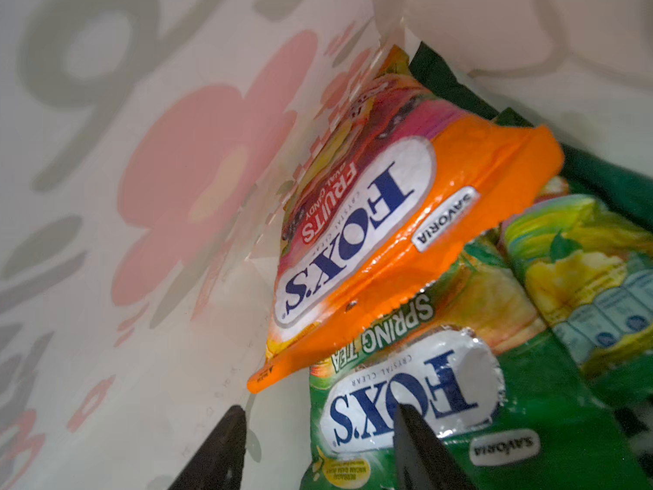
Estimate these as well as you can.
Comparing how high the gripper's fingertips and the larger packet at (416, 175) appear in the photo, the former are lower.
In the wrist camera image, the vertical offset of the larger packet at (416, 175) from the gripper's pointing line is 6.2 cm up.
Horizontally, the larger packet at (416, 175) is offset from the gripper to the right.
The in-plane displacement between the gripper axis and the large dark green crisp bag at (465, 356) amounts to 6.0 cm to the right and 0.1 cm up.
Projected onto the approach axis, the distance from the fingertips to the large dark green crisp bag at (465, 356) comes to 2.5 cm.
